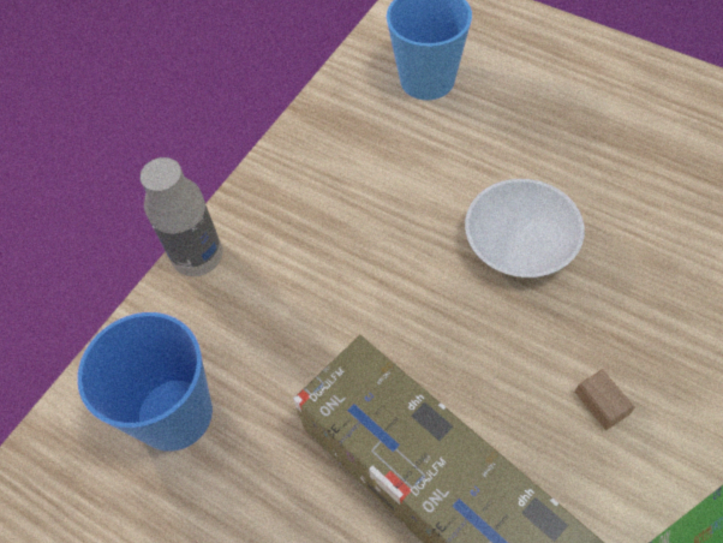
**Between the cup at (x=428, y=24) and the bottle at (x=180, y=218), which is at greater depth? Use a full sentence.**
Of the cup at (x=428, y=24) and the bottle at (x=180, y=218), the camera is farther from the cup.

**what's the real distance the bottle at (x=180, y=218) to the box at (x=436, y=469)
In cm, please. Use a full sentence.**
Between the bottle at (x=180, y=218) and the box at (x=436, y=469), the distance is 26.5 cm.

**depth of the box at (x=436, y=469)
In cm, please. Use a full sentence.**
The distance from the camera to the box at (x=436, y=469) is 50.1 cm.

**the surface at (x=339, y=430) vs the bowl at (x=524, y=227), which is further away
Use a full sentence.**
Between the surface at (x=339, y=430) and the bowl at (x=524, y=227), the one lying at greater depth is the bowl at (x=524, y=227).

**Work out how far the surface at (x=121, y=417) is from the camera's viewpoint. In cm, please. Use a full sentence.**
The surface at (x=121, y=417) is at a depth of 56.1 cm.

